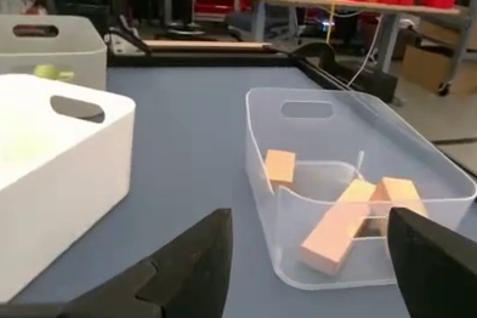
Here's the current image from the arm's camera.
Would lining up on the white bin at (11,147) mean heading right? No.
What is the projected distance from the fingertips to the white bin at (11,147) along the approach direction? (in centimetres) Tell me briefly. Around 23.5 cm to go.
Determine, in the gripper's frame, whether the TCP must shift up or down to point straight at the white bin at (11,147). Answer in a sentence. You'd move down.
